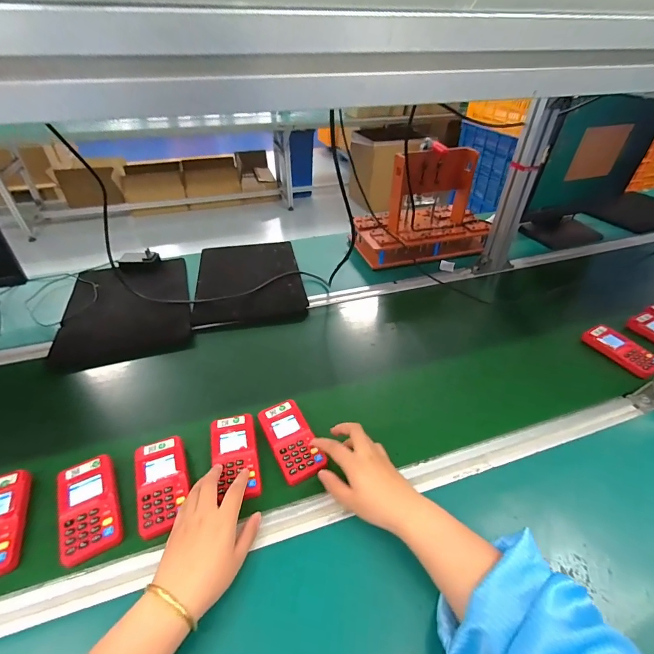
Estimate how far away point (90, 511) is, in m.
0.43
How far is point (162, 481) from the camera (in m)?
0.46
